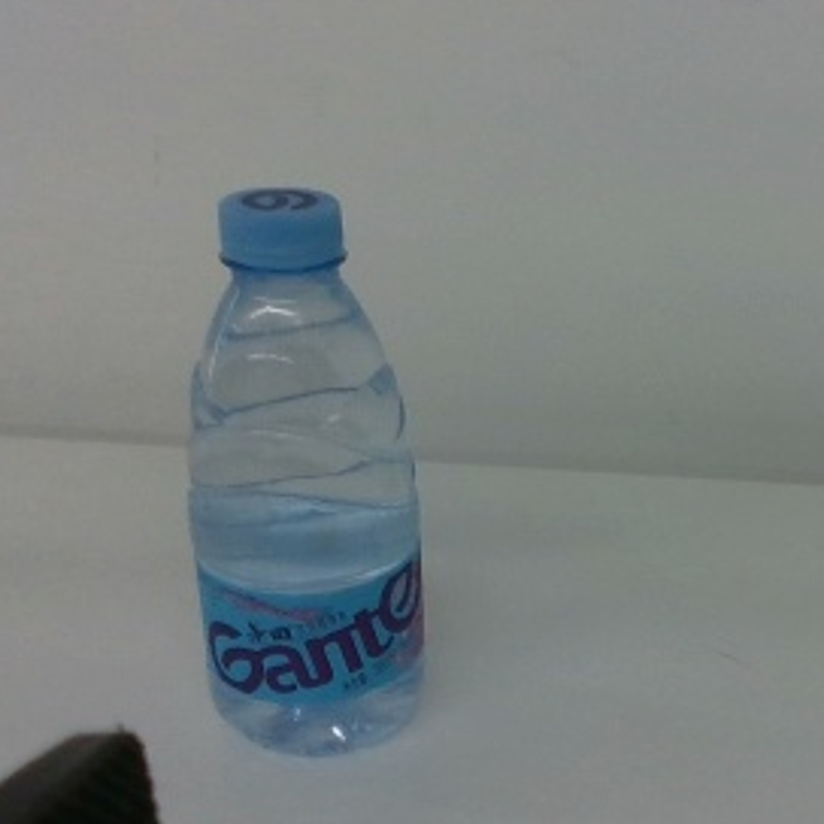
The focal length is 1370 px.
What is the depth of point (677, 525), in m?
0.576
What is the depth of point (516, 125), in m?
0.590
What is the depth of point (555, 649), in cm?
48.8
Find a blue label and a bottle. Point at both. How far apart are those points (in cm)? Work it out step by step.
Blue label: pixel (307, 646), depth ≈ 40.8 cm
Bottle: pixel (298, 455), depth ≈ 38.9 cm
Offset across the image ≈ 5.7 cm
Depth offset = 40.8 - 38.9 = 1.9 cm
Distance = √(offset across the image² + depth offset²) = √(5.7² + 1.9²) = 6.0 cm
